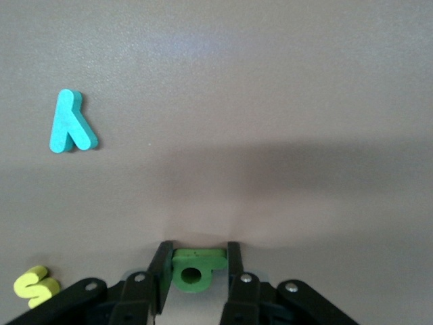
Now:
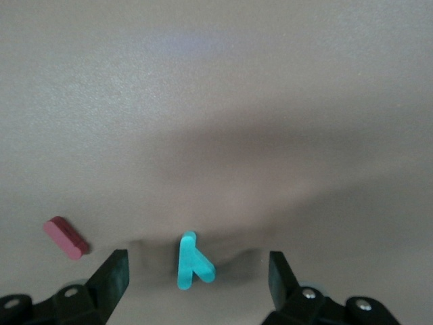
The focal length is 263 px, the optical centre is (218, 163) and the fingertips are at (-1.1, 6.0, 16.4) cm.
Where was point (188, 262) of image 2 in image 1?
[64, 120]
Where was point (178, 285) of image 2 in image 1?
[50, 145]
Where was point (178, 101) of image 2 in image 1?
out of view
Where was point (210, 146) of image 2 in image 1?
out of view
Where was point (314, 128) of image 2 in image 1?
out of view
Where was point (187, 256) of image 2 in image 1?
[63, 112]
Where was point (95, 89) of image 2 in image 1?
out of view
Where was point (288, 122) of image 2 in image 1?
out of view
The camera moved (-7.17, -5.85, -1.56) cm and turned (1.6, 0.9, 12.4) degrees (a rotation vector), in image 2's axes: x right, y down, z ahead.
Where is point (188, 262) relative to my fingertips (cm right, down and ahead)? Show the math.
Same point in image 1: (64, 120)
Lens distortion: small
Without the rotation = (64, 120) rotated by (-1.6, -0.9, -12.4) degrees = (54, 162)
Disparity in x = 54 - 188 = -134 px
Pixels from centre = 54 - 218 = -164 px
Depth = (focal length × move right - pixels from centre × move ahead) / disparity = (263 × (-7.17) - (-164) × (-1.56)) / (-134) = (-1885.71 - 255.84) / (-134) = -2141.55 / (-134) = 16.0 cm
Right of the camera = (x - centre x) × depth / focal length = (188 - 218) × 16.0 / 263 = -1.8 cm
Down from the camera = (y - centre y) × depth / focal length = (262 - 163) × 16.0 / 263 = 6.0 cm
From the fingertips = (right, down, depth) - fingertips = (-1.8, 6.0, 16.0) - (-1.1, 6.0, 16.4) = (-0.7, 0.0, -0.4) cm
Between the fingers? yes
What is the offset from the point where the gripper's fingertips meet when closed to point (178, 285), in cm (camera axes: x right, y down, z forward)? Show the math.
Same point in image 1: (50, 145)
Lens distortion: small
Without the rotation = (50, 145) rotated by (-1.6, -0.9, -12.4) degrees = (45, 189)
Disparity in x = 45 - 178 = -133 px
Pixels from centre = 45 - 218 = -173 px
Depth = (focal length × move right - pixels from centre × move ahead) / disparity = (263 × (-7.17) - (-173) × (-1.56)) / (-133) = (-1885.71 - 269.88) / (-133) = -2155.59 / (-133) = 16.2 cm
Right of the camera = (x - centre x) × depth / focal length = (178 - 218) × 16.2 / 263 = -2.5 cm
Down from the camera = (y - centre y) × depth / focal length = (285 - 163) × 16.2 / 263 = 7.5 cm
From the fingertips = (right, down, depth) - fingertips = (-2.5, 7.5, 16.2) - (-1.1, 6.0, 16.4) = (-1.4, 1.5, -0.2) cm
Between the fingers? maybe
